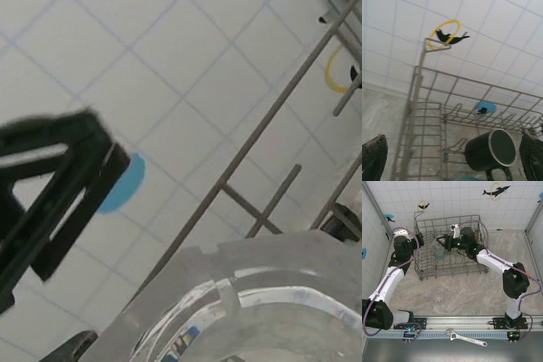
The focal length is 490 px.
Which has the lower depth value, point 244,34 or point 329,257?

point 329,257

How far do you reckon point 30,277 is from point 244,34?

approx. 15.4 inches

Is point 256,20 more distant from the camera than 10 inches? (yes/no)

yes

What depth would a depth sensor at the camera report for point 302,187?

approx. 27.0 inches

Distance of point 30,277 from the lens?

approx. 23.7 inches

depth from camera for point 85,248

approx. 24.2 inches

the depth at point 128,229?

approx. 24.6 inches

